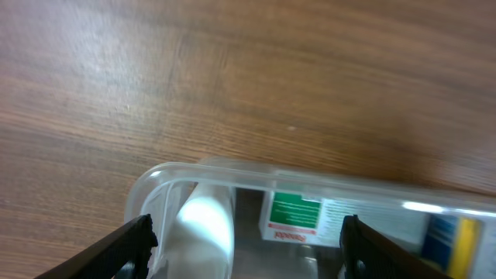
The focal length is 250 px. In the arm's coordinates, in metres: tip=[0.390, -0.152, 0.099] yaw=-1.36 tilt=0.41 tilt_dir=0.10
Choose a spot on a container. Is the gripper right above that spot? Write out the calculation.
Container: at (266, 259)
Going straight down, the gripper lands at: (240, 174)
Offset right in the image ≈ 0.022 m
Offset up in the image ≈ -0.072 m
Image right, in the arm's axes = (cos(yaw), sin(yaw)) = (cos(-1.36), sin(-1.36)) = (0.209, -0.978)
Image up, in the arm's axes = (-sin(yaw), cos(yaw)) = (0.978, 0.209)
Move = offset right · image right + offset up · image up = 0.022 · (0.209, -0.978) + (-0.072) · (0.978, 0.209) = (-0.066, -0.037) m
Target = tip + move = (0.390, -0.152) + (-0.066, -0.037) = (0.324, -0.189) m
Distance to move = √((-0.066)² + (-0.037)²) = 0.076 m
Lined up (within 0.02 m)? 0.076 ≥ 0.02, so no
